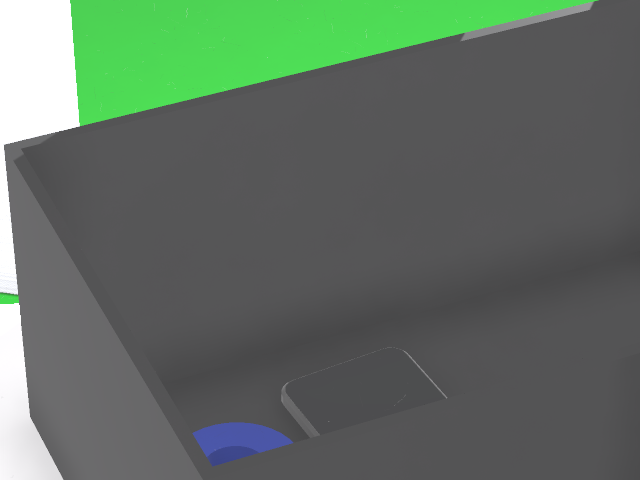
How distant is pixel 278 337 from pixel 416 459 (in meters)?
0.29

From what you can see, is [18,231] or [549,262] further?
[549,262]

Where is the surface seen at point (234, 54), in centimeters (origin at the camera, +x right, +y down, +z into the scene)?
(-10.1, -22.0, 310.4)

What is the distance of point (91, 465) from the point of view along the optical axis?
4.061 feet

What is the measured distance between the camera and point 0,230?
2.68m

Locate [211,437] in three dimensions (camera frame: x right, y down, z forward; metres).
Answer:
(-0.054, 0.098, 1.297)

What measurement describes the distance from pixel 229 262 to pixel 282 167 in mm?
59

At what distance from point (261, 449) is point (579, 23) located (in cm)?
27.3

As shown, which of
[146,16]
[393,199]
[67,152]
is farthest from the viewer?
[146,16]

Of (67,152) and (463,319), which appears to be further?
(463,319)

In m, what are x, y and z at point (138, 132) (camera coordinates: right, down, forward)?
(-0.088, -0.052, 1.263)

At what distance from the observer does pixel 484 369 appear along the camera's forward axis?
1.37 m

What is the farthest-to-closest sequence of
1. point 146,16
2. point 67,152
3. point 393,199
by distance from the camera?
point 146,16
point 393,199
point 67,152

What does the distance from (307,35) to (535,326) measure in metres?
1.77

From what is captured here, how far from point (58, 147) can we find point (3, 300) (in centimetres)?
149.7

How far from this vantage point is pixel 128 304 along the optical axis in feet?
4.33

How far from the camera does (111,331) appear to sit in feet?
3.72

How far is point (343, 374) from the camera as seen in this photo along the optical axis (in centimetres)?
135.3

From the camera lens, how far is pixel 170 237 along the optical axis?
1.31 m

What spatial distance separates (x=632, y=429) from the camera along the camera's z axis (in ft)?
3.74

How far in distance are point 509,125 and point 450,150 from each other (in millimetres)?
34

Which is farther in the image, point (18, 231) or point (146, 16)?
point (146, 16)

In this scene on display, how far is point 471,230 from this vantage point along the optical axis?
1.39m
